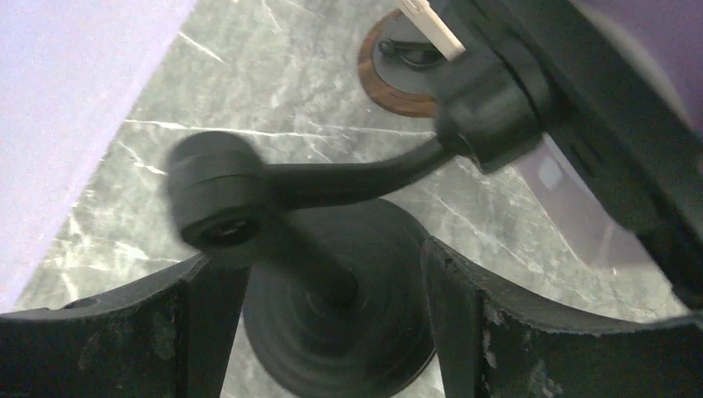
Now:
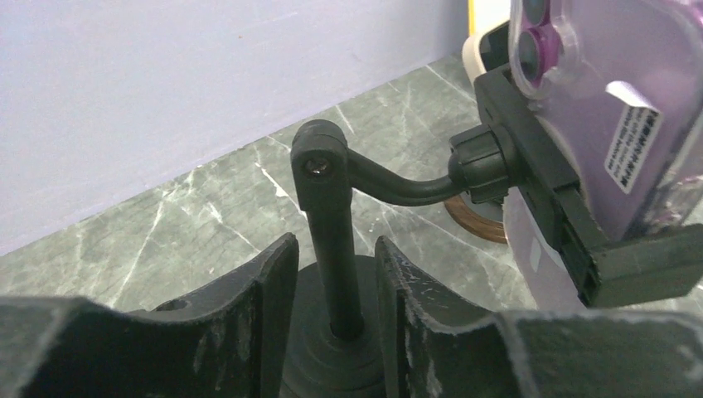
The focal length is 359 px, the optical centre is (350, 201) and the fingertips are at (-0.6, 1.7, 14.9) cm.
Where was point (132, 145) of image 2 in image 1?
out of view
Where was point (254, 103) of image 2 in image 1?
[76, 90]
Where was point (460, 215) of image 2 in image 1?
[394, 104]
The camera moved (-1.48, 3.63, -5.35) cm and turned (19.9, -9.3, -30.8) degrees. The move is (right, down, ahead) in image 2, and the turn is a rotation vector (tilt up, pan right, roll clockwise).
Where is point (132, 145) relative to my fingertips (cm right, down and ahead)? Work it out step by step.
In image 1: out of view, so can't triangulate
Depth: about 32.1 cm
Right of the camera: about -19.8 cm
Down from the camera: about -5.0 cm
From the fingertips = (right, down, depth) - fingertips = (-19.8, -5.0, 32.1) - (-0.6, 1.7, 14.9) = (-19.2, -6.7, 17.2) cm
Is that point where the fingertips would close? no
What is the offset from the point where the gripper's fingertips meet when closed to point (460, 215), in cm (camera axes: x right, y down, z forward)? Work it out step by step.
In image 1: (394, 104)
Lens distortion: small
With the camera's turn undone = (394, 104) rotated by (-19.9, 9.3, 30.8) degrees = (463, 277)
Parallax in y = 277 - 215 = 62 px
Pixels from centre = 277 - 201 = 76 px
Depth = (focal length * move down - pixels from centre * move ahead) / parallax = (359 * 3.63 - 76 * (-5.35)) / 62 = (1303.17 - (-406.6)) / 62 = 1709.77 / 62 = 27.6 cm
Right of the camera = (x - centre x) * depth / focal length = (460 - 350) * 27.6 / 359 = 8.5 cm
Down from the camera = (y - centre y) * depth / focal length = (215 - 201) * 27.6 / 359 = 1.1 cm
From the fingertips = (right, down, depth) - fingertips = (8.5, 1.1, 27.6) - (-0.6, 1.7, 14.9) = (9.1, -0.6, 12.7) cm
Is that point where the fingertips would close? no
